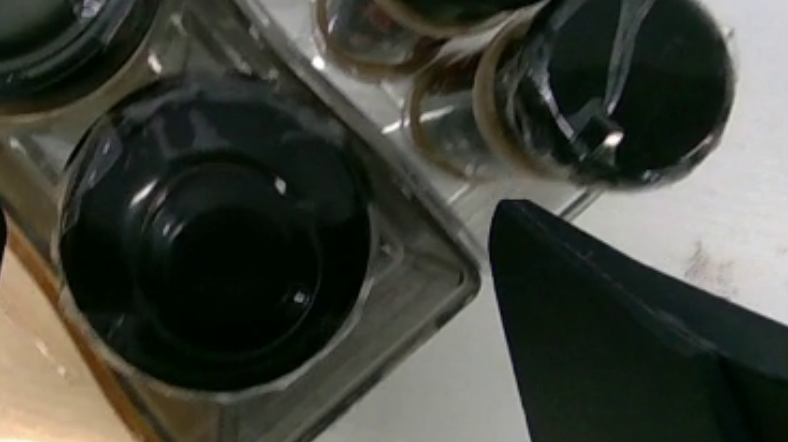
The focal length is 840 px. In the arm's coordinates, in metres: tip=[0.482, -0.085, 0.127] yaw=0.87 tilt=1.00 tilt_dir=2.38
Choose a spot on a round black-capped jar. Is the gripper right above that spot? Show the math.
Round black-capped jar: pixel (215, 217)
Spot straight below the gripper: (245, 214)
Error right in the picture: about -0.006 m
Error up in the picture: about -0.001 m
Picture right, in the arm's axes = (cos(yaw), sin(yaw)) = (cos(0.87), sin(0.87)) = (0.645, 0.764)
Picture up, in the arm's axes = (-sin(yaw), cos(yaw)) = (-0.764, 0.645)
Move = error right * picture right + error up * picture up = -0.006 * (0.645, 0.764) + (-0.001) * (-0.764, 0.645) = (-0.003, -0.005) m
New position = tip + move = (0.482, -0.085) + (-0.003, -0.005) = (0.479, -0.090) m
Distance to move = sqrt((-0.003)^2 + (-0.005)^2) = 0.006 m
Lined up (within 0.02 m)? 0.006 < 0.02, so yes
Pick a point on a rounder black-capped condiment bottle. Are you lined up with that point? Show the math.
Rounder black-capped condiment bottle: pixel (608, 93)
Spot straight below the gripper: (245, 214)
Error right in the picture: about 0.064 m
Error up in the picture: about 0.022 m
Picture right, in the arm's axes = (cos(yaw), sin(yaw)) = (cos(0.87), sin(0.87)) = (0.645, 0.764)
Picture up, in the arm's axes = (-sin(yaw), cos(yaw)) = (-0.764, 0.645)
Move = error right * picture right + error up * picture up = 0.064 * (0.645, 0.764) + 0.022 * (-0.764, 0.645) = (0.024, 0.063) m
New position = tip + move = (0.482, -0.085) + (0.024, 0.063) = (0.506, -0.022) m
Distance to move = sqrt(0.024^2 + 0.063^2) = 0.067 m
Lined up (within 0.02 m)? 0.067 >= 0.02, so no
